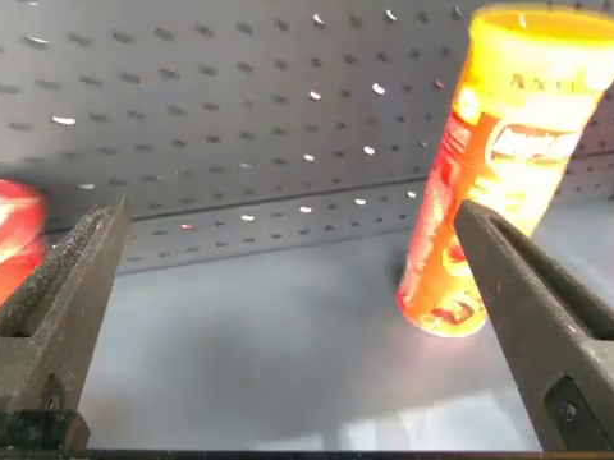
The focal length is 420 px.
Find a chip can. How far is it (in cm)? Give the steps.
Pixel: (503, 166)
Opposite edges: (444, 132), (554, 192)
Span in pixels = √((554 - 444)² + (192 - 132)²) = 125 px
Actual span ≈ 6.9 cm
Depth = focal length · actual span / span in pixels = 420 · 6.9 / 125 = 23.2 cm
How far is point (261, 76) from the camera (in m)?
0.284
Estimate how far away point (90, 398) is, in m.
0.271
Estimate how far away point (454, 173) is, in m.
0.247
